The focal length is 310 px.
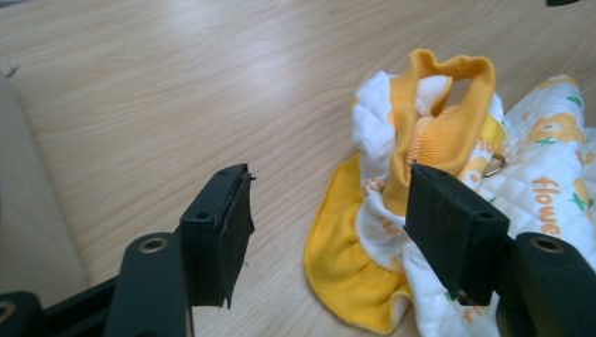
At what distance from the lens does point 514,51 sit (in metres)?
0.296

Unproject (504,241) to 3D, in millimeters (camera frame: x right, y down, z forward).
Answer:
(47, 17, 69)

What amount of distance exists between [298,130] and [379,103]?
81 millimetres

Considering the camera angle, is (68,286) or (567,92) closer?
(68,286)

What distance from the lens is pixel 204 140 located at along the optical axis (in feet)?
0.729

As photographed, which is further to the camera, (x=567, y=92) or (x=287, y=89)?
(x=287, y=89)

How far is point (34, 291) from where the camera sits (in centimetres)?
11.9

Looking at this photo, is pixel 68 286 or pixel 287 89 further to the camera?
pixel 287 89

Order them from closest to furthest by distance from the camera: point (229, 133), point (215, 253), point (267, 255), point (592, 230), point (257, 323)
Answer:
point (215, 253) < point (592, 230) < point (257, 323) < point (267, 255) < point (229, 133)

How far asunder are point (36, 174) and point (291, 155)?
6.07 inches

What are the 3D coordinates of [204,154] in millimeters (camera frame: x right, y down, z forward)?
(-66, -10, 214)

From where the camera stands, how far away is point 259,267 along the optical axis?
16.7 centimetres

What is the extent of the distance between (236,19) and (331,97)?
6.23 inches

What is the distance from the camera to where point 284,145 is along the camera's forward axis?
22.0 cm

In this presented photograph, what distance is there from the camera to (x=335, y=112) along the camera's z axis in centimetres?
24.2

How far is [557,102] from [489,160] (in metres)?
0.067

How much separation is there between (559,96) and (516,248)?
0.165 m

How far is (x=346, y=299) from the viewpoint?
15.5 centimetres

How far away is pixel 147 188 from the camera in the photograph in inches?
7.74

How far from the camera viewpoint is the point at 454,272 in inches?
3.00

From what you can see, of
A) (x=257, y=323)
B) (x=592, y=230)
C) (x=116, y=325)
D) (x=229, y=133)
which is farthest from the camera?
(x=229, y=133)

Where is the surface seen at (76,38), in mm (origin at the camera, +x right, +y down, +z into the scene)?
(-220, -129, 301)

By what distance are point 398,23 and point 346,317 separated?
11.86 inches
